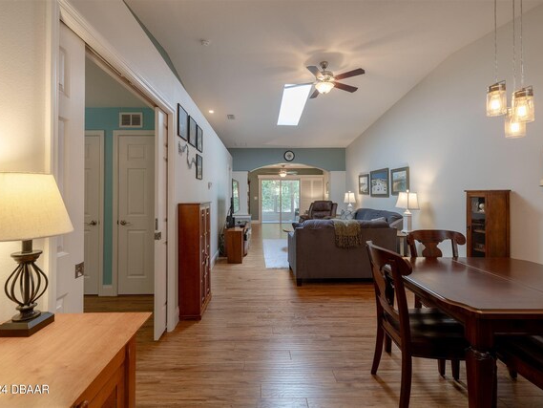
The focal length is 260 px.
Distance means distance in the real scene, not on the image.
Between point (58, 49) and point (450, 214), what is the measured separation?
180 inches

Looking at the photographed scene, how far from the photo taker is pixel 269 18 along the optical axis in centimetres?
258

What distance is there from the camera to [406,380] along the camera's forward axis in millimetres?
1467

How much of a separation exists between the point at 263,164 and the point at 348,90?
5295 mm

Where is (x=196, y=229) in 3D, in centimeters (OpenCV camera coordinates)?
(-77, 26, 270)

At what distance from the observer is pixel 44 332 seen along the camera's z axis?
0.97m

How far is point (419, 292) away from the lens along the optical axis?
151 cm

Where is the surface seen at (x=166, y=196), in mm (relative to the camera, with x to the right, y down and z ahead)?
(-1007, -73, 2555)

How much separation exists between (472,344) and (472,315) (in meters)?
0.16

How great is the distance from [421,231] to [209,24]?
111 inches

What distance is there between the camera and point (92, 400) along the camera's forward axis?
0.76 metres

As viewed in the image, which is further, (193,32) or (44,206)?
(193,32)

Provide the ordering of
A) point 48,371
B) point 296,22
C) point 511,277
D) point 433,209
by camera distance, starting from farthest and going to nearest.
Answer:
point 433,209 > point 296,22 > point 511,277 > point 48,371

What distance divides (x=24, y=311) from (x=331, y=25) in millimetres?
3183

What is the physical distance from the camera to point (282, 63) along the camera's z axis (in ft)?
11.4

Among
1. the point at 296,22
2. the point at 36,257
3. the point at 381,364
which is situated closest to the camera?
the point at 36,257

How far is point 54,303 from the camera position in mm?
1221

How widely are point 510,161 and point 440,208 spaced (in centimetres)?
133

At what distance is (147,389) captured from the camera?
5.79ft

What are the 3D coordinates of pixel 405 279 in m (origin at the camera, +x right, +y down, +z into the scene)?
(0.84, 0.47, 1.63)

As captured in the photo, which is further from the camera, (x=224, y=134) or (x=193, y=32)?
(x=224, y=134)

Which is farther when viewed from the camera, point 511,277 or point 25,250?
point 511,277

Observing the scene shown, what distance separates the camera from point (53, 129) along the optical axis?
1186 mm
